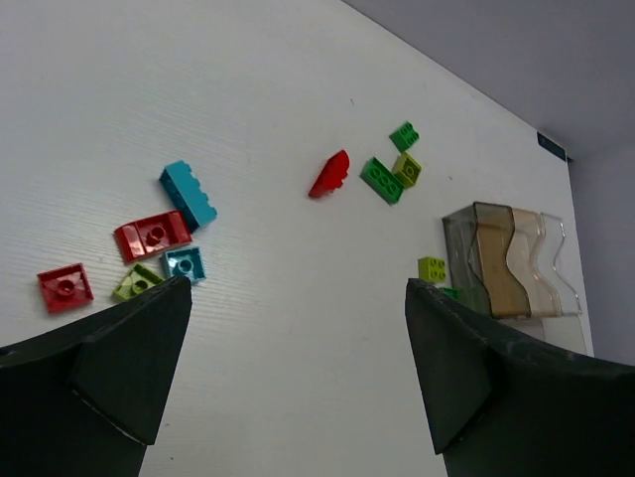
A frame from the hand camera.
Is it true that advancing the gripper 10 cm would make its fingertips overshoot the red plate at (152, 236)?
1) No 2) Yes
1) No
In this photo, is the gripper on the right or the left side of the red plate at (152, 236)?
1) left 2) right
2) right
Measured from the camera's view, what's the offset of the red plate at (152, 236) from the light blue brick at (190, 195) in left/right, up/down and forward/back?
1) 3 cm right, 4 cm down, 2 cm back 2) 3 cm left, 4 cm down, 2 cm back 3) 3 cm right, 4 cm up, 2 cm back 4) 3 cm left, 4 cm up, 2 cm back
2) 3 cm left, 4 cm down, 2 cm back
